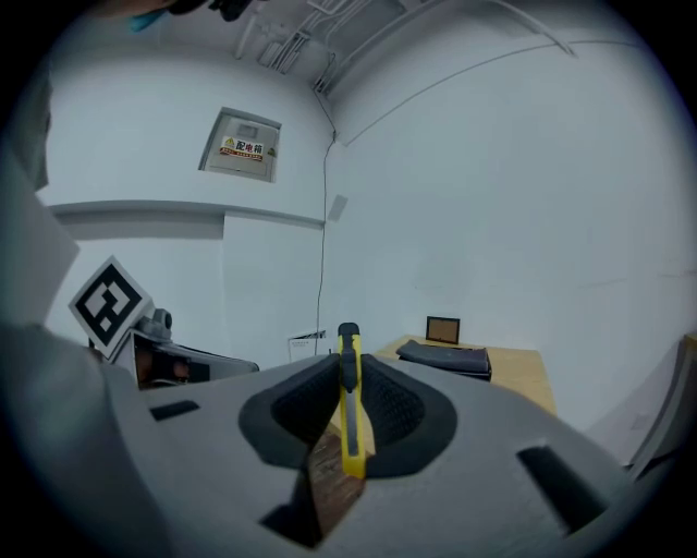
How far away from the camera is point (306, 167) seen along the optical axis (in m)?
1.06

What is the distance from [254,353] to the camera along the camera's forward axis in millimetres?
838

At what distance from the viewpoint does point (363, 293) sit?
3.396ft

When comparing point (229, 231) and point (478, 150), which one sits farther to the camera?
point (229, 231)

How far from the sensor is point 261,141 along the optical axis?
2.895ft

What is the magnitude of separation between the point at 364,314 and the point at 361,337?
0.541 feet

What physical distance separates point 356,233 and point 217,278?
35.39 inches

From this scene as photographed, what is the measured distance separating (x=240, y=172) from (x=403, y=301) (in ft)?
4.03

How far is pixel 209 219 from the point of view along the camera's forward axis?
75.8 centimetres

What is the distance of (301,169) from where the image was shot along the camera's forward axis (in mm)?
1032

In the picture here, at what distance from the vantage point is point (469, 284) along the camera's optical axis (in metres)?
0.59

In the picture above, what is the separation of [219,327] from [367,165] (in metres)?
1.37

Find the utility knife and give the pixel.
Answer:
(349, 410)

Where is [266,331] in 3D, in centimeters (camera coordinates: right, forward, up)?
(-50.4, 89.9, -34.0)

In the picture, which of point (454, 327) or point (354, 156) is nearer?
point (454, 327)

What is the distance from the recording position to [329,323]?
1201 mm

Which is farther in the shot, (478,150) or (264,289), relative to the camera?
(264,289)

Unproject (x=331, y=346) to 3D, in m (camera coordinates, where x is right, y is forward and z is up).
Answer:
(-0.119, 1.016, -0.460)
